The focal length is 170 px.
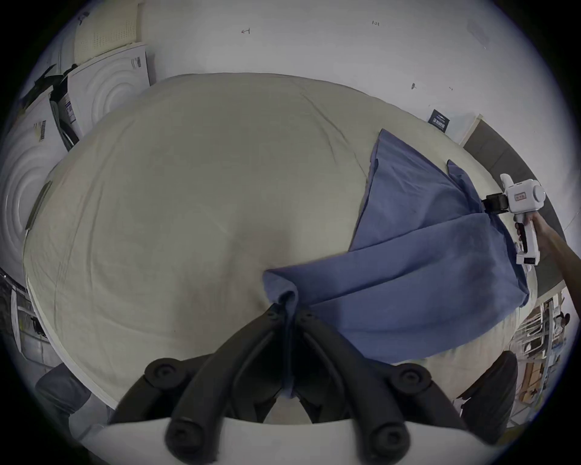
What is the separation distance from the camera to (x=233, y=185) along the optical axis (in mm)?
162

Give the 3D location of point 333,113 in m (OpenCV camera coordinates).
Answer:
(0.093, -0.263, 0.311)

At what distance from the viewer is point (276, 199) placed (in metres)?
0.160

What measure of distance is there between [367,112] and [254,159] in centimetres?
42.4

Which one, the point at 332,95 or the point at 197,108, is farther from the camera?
the point at 332,95

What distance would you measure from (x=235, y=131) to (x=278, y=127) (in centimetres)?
6.7

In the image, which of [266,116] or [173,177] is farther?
[266,116]

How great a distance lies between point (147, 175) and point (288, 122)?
226mm

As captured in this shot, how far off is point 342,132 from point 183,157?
25.3cm

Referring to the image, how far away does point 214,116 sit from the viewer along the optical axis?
0.787 feet

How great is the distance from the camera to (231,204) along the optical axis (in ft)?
0.494

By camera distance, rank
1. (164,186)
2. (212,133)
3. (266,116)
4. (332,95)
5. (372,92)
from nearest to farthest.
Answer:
(164,186), (212,133), (266,116), (332,95), (372,92)

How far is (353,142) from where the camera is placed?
0.804ft

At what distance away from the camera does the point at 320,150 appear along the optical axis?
0.703 ft

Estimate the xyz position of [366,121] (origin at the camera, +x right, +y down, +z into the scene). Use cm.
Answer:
(18.2, -26.9, 33.1)

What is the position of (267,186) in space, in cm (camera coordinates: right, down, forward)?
(-2.3, -4.7, 16.7)

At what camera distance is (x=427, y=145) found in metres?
0.375

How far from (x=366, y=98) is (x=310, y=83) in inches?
10.96

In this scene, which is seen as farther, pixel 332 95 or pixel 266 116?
pixel 332 95

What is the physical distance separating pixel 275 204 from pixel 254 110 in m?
0.238

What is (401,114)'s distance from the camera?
0.556 meters

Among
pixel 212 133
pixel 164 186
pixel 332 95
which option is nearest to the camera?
pixel 164 186

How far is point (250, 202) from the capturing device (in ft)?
0.509
